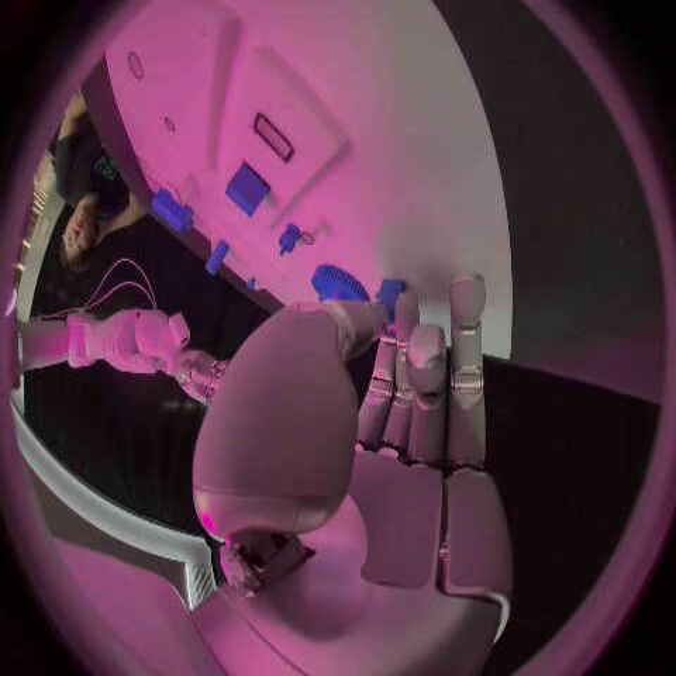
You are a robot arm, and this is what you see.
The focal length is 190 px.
**Distance of the point at (254, 272) from the lens?
A) 10 in
B) 15 in
C) 22 in**
A

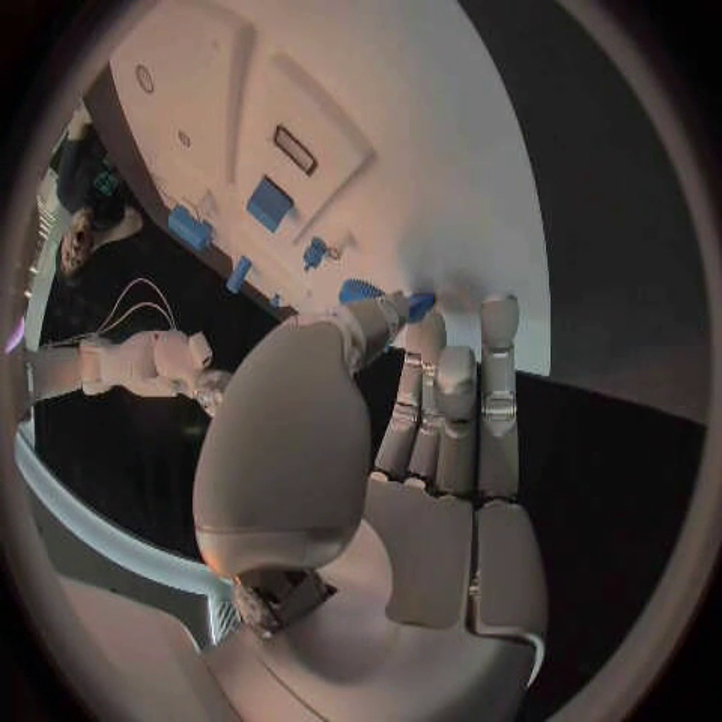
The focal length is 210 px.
**Distance of the point at (266, 173) from the lens?
A) 4 in
B) 2 in**
A

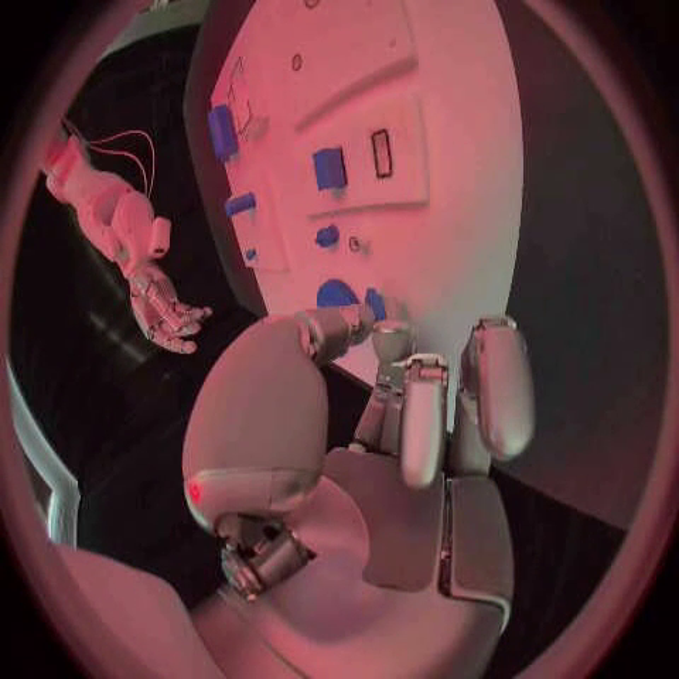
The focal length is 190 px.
**Distance of the point at (300, 188) from the lens?
A) 6 in
B) 2 in
C) 1 in
D) 3 in**
A

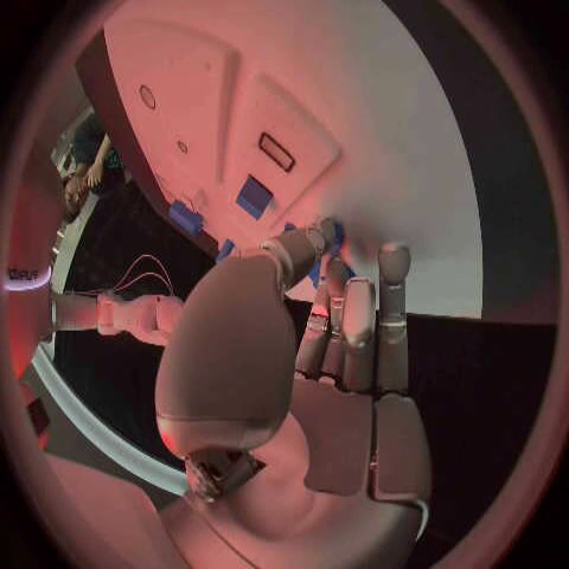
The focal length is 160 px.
**Distance of the point at (216, 228) from the lens?
A) 16 in
B) 11 in**
B

